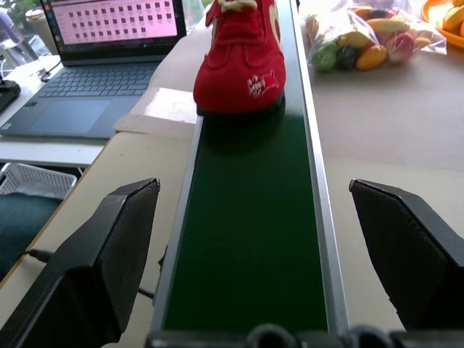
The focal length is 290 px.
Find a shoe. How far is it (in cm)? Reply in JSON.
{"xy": [243, 62], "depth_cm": 18.1}
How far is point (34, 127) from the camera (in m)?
0.503
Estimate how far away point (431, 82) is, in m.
0.324
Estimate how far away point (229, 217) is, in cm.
14.5
